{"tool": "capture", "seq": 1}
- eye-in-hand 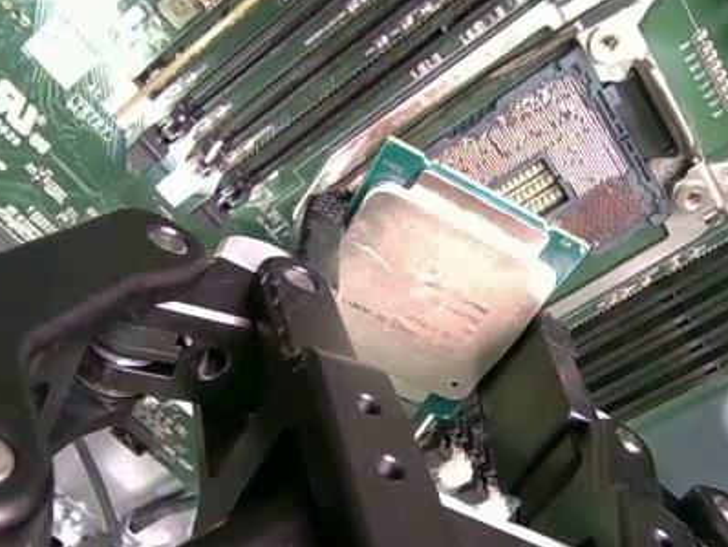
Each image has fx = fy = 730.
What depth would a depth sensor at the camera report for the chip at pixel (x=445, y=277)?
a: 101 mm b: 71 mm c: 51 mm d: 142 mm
d
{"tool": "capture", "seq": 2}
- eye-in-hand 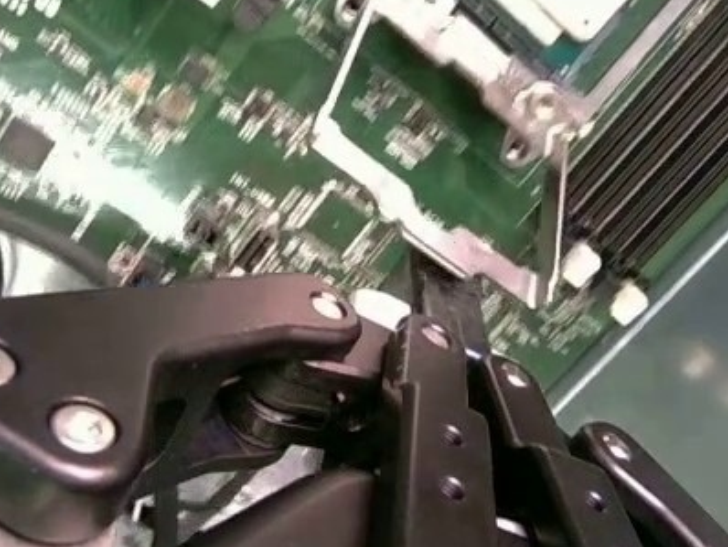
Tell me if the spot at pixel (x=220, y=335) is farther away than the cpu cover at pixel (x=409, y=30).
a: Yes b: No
b
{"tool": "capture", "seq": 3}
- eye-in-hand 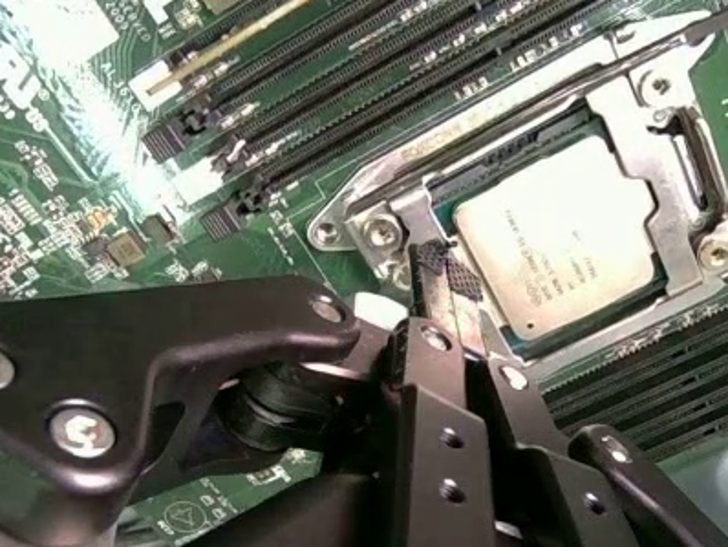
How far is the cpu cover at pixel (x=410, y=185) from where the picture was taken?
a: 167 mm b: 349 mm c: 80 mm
a
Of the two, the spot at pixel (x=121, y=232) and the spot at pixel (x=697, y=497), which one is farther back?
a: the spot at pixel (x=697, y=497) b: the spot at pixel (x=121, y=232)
a
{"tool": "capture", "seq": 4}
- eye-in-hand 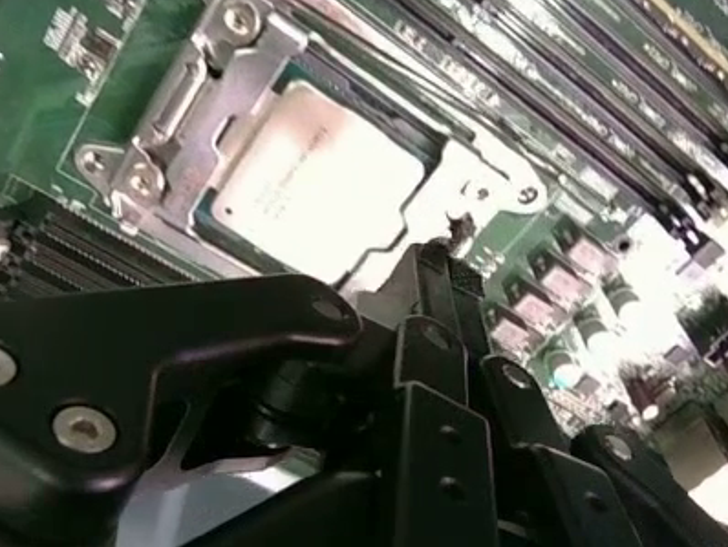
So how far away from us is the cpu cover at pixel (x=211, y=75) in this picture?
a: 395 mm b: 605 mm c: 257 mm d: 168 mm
d
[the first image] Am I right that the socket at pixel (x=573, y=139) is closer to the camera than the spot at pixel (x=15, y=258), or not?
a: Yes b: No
b
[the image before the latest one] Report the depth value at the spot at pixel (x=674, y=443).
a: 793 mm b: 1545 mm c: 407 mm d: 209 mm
d
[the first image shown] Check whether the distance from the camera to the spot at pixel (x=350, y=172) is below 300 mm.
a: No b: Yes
b
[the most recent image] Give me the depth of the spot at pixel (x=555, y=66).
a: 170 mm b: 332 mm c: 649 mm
a
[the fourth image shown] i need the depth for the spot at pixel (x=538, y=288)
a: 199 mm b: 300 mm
a
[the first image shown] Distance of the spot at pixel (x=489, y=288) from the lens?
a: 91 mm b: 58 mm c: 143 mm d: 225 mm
c
